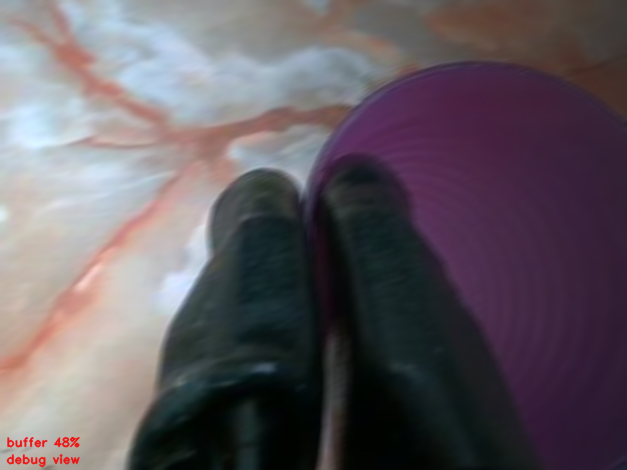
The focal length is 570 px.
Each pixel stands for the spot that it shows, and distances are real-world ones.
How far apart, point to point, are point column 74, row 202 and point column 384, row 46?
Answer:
6.8 in
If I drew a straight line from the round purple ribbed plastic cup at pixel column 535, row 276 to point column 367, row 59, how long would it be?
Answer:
7.3 in
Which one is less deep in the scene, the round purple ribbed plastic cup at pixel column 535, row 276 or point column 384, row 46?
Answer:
the round purple ribbed plastic cup at pixel column 535, row 276
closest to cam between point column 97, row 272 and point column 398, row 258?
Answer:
point column 398, row 258
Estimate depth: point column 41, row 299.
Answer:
7.7 in
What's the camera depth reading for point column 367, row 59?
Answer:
11.3 in
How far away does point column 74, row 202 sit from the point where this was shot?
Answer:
8.6 in
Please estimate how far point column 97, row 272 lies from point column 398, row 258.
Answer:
6.4 in
